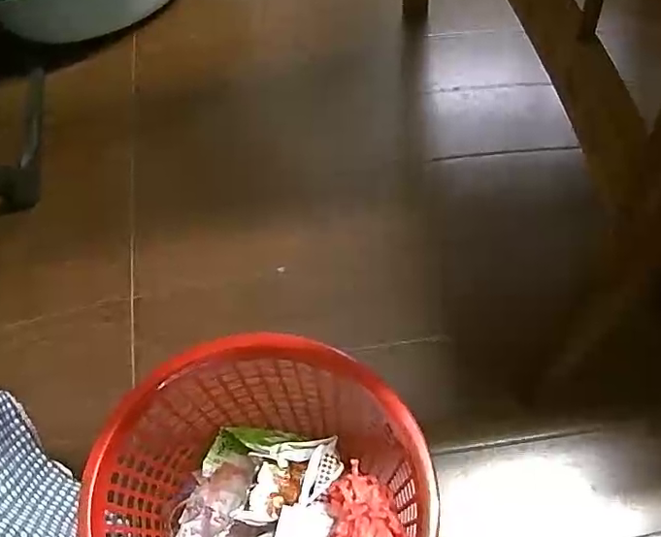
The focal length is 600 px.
| the red basket at (138, 436) depth (from camera) | 351 mm |
| foreground pick, the spot at (247, 80) vs the spot at (574, 442) | the spot at (574, 442) |
| less depth (the spot at (196, 300) vs the spot at (353, 72)) | the spot at (196, 300) |
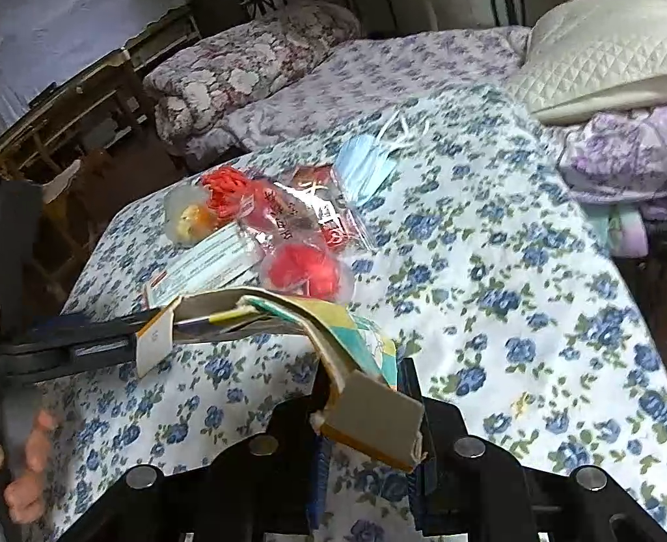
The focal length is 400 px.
| the spot at (663, 108) depth (from camera) | 339 mm |
| foreground pick, the white pillow at (619, 53) vs the blue floral cloth at (528, 282) | the blue floral cloth |
| less depth (the spot at (395, 275) vs the blue face mask at (366, 158)) | the spot at (395, 275) |
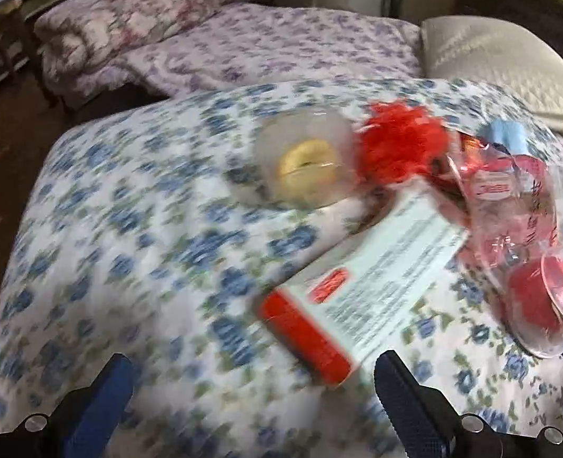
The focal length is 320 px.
| the red ribbon bow at (401, 147) depth (from camera) | 147 mm |
| foreground pick, the spot at (293, 103) vs the spot at (398, 345) | the spot at (398, 345) |
| less depth (the spot at (371, 72) vs the spot at (453, 107)) | the spot at (453, 107) |
